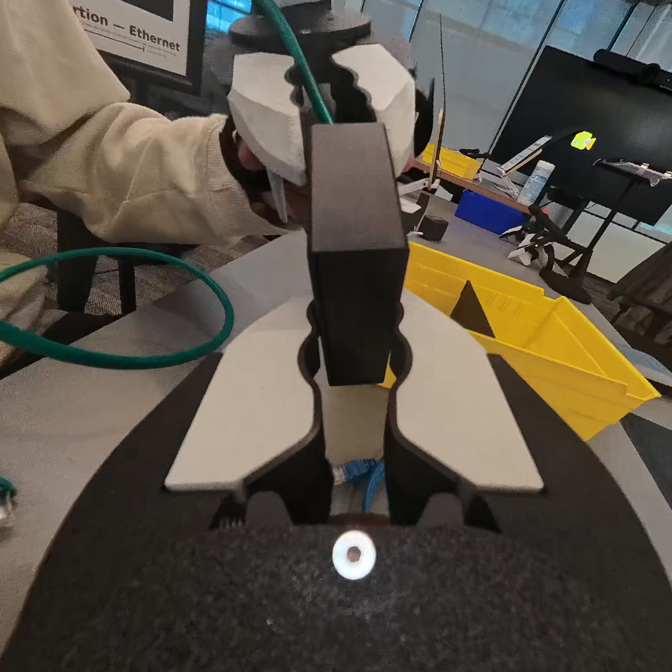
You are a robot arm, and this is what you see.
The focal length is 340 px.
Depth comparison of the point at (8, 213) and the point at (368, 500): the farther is the point at (8, 213).
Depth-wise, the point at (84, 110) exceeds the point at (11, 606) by 170 mm.
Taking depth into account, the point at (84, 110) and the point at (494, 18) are 5288 mm apart.
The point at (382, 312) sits 103 mm from the camera.
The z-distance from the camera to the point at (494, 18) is 3681 mm.
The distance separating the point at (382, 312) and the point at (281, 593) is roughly 73 mm.
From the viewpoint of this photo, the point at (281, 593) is 48 mm away.
